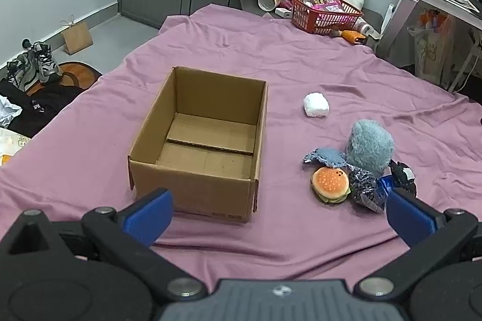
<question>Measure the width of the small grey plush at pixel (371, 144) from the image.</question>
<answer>The small grey plush at pixel (371, 144) has a width of 7 centimeters.</answer>
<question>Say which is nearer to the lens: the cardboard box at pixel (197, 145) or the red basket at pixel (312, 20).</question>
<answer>Between the red basket at pixel (312, 20) and the cardboard box at pixel (197, 145), the nearer to the camera turns out to be the cardboard box.</answer>
